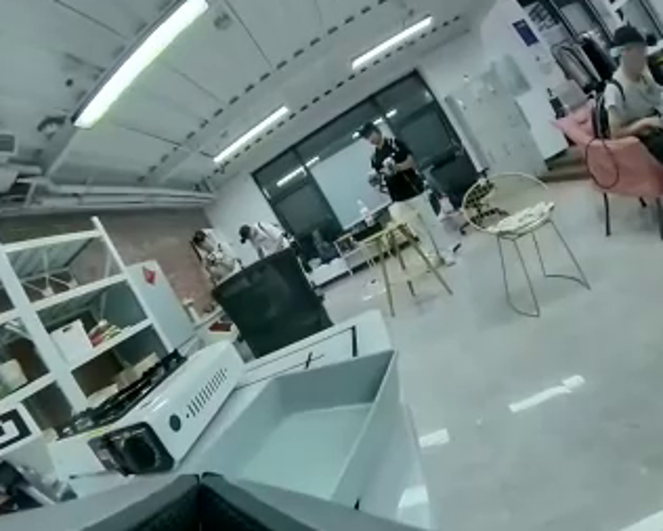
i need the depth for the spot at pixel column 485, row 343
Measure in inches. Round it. 73 in
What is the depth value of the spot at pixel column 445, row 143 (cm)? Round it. 522 cm
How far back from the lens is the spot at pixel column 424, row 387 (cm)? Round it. 171 cm
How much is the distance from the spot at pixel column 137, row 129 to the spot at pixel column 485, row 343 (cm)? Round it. 357 cm
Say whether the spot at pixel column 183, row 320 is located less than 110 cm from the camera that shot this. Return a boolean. False
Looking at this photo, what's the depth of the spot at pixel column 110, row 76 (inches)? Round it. 62 in
